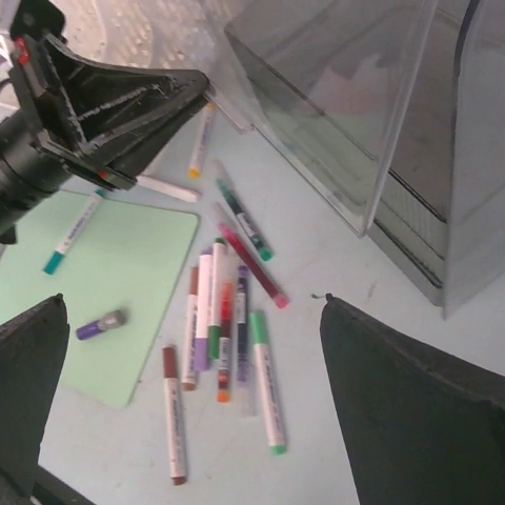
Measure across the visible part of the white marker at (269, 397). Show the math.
Real size ≈ 12.1 cm
Endpoints: (254, 311), (279, 453)
Size in the image = √((279 − 254)² + (453 − 311)²) = 144 px
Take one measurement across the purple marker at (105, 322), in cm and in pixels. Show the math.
Real size ≈ 5.7 cm
Endpoints: (77, 334), (124, 315)
Size in the image = √((124 − 77)² + (334 − 315)²) = 51 px
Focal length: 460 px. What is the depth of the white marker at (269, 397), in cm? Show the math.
Distance from the camera = focal length × real size / size in the image = 460 × 12.1 / 144 = 38.7 cm
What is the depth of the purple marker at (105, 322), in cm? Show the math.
Distance from the camera = focal length × real size / size in the image = 460 × 5.7 / 51 = 51.4 cm
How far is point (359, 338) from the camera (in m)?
0.112
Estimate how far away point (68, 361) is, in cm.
50.1
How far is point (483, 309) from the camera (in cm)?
34.8
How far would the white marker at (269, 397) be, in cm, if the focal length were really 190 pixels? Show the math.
Distance from the camera = focal length × real size / size in the image = 190 × 12.1 / 144 = 16.0 cm
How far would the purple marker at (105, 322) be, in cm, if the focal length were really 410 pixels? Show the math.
Distance from the camera = focal length × real size / size in the image = 410 × 5.7 / 51 = 45.8 cm
